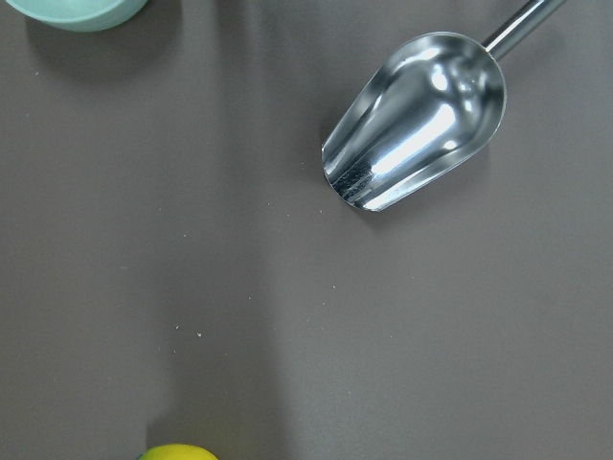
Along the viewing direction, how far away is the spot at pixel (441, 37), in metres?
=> Roughly 0.321 m from the viewpoint.
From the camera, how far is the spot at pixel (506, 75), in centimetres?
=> Estimated at 36.4 cm.
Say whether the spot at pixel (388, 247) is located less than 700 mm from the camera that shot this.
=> Yes.
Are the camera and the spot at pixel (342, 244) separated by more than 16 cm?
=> Yes.
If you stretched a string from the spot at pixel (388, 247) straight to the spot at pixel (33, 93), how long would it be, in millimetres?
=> Around 326 mm, point to point.
